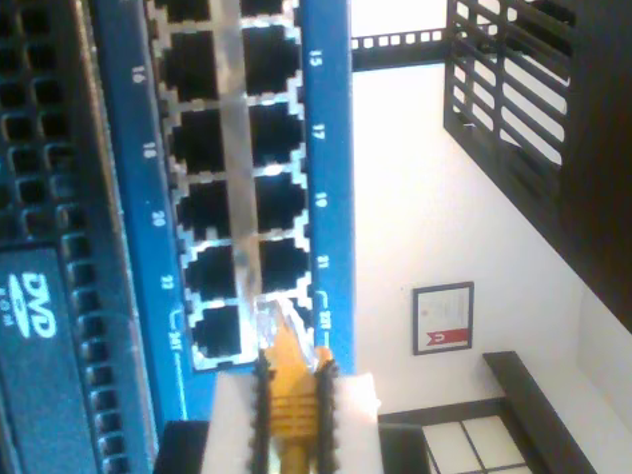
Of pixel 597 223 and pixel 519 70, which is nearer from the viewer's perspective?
pixel 597 223

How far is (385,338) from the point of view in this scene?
2801mm

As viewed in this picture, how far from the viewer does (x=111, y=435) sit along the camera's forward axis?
6.37 inches

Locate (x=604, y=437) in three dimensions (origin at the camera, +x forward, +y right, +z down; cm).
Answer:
(273.3, 94.8, 65.8)

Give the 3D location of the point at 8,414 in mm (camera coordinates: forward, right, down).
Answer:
(155, -58, 34)

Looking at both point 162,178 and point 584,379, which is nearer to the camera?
point 162,178

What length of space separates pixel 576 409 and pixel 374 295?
2.634 feet

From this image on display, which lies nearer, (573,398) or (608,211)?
(608,211)

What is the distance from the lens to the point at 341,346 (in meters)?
0.18

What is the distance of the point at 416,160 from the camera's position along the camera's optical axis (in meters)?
2.53

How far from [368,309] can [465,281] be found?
1.112ft

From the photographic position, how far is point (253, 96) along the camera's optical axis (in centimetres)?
14.7

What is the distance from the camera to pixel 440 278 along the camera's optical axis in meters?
2.72

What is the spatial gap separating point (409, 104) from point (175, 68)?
235.2 cm

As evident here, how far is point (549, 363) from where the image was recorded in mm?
2945

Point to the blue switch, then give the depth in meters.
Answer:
(326, 164), 0.156 meters

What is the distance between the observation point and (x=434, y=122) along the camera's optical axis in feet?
8.15

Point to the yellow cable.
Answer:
(293, 410)

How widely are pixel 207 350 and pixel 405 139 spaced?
7.753ft
